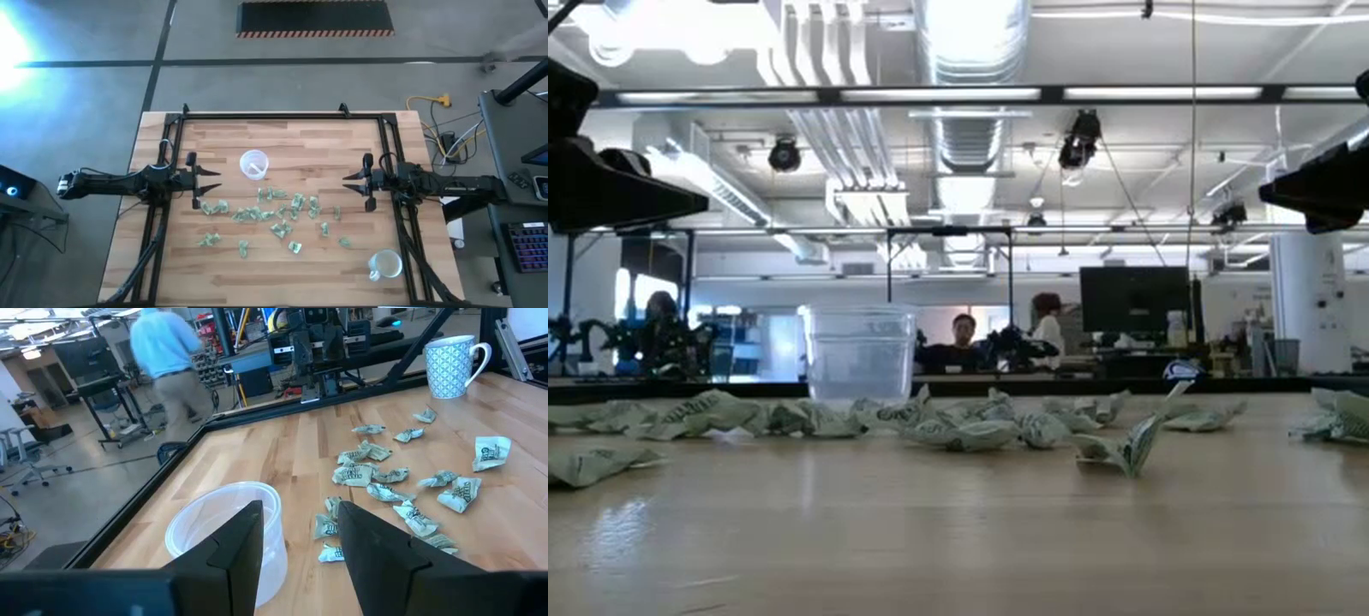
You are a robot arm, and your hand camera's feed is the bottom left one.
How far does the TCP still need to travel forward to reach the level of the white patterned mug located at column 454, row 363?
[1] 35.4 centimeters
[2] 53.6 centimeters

1

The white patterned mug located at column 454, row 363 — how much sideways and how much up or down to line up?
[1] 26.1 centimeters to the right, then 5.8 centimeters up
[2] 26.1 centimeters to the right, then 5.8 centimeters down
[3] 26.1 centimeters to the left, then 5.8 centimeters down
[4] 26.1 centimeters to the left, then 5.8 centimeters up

1

